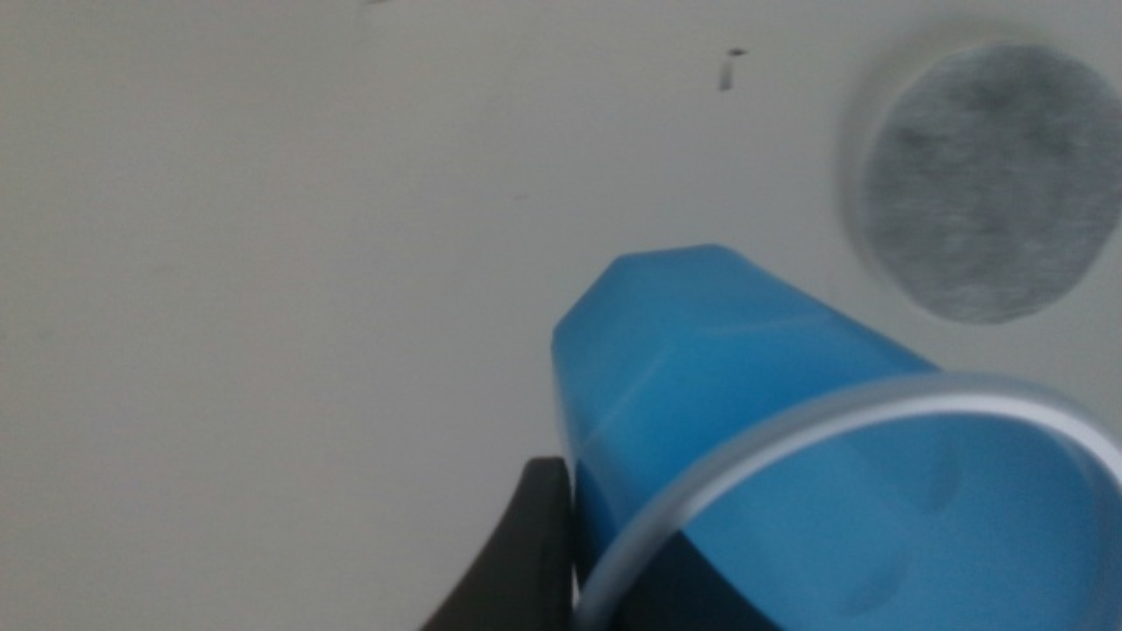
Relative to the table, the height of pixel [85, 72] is 0.0cm.
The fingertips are 13.6cm off the table.
